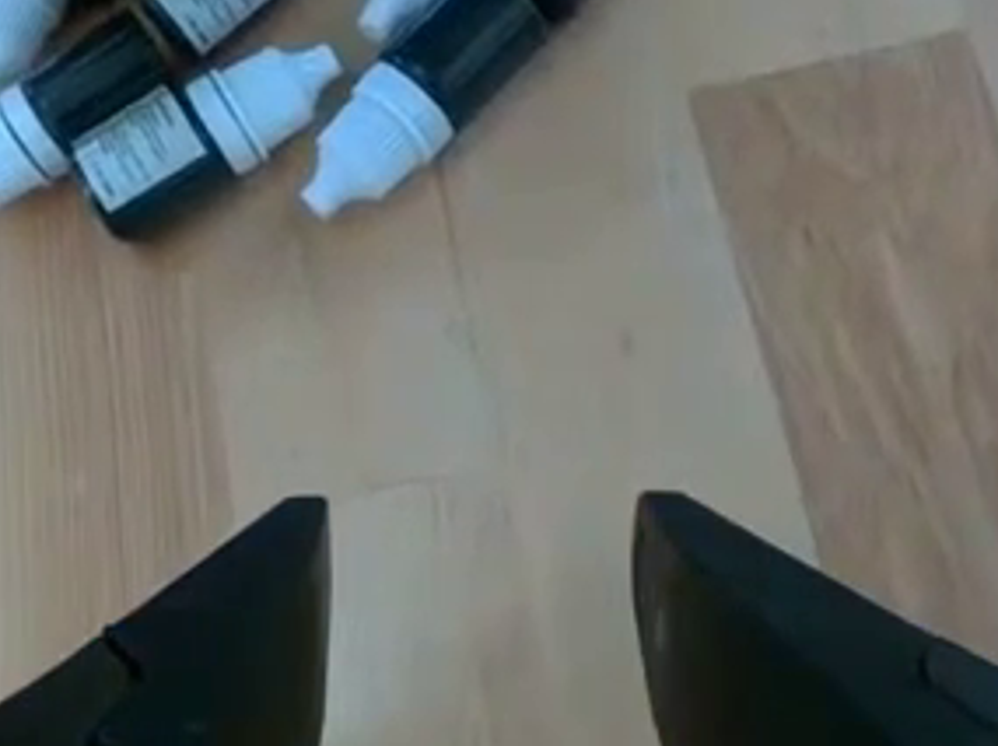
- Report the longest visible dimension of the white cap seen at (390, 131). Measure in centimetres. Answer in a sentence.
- A ruler laid along the white cap seen at (390, 131) would read about 2.6 centimetres.
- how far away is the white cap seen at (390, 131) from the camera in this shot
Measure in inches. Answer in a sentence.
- The range from the camera to the white cap seen at (390, 131) is 7.2 inches.
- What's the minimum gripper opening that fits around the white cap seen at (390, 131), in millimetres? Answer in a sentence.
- The real width of the white cap seen at (390, 131) is roughly 14 millimetres.
